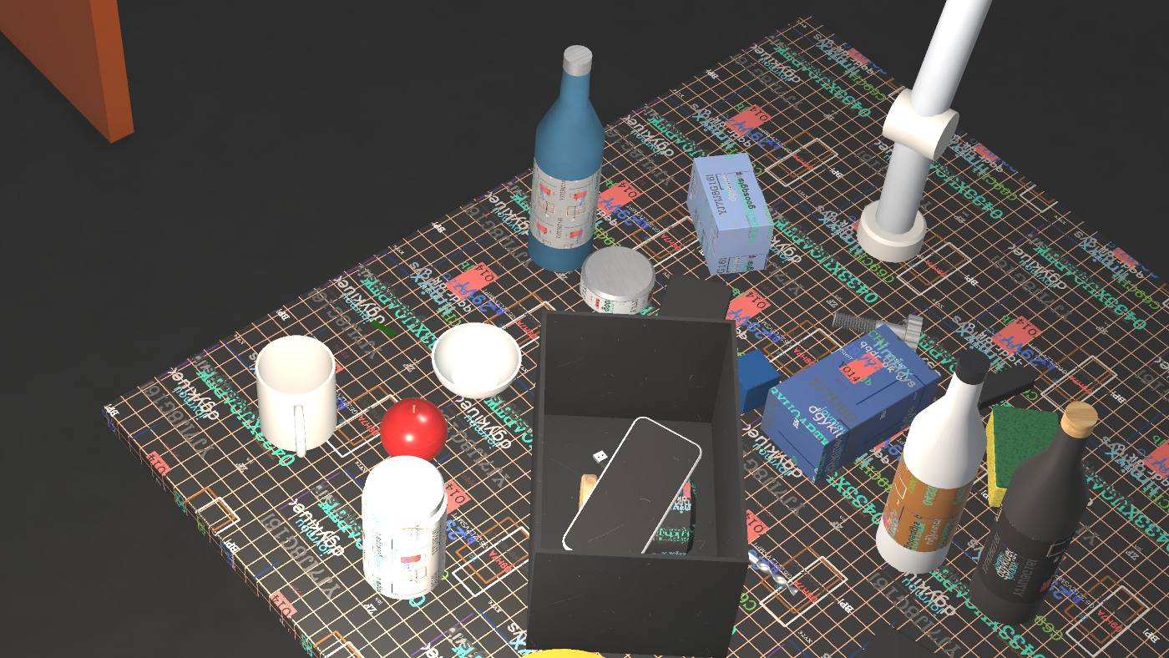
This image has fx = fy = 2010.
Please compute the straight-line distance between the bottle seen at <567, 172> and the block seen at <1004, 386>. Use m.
0.54 m

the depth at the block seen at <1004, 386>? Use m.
2.24 m

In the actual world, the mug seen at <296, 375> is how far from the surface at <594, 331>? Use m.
0.33 m

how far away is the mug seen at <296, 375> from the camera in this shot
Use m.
2.16 m

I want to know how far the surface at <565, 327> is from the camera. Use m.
2.07 m

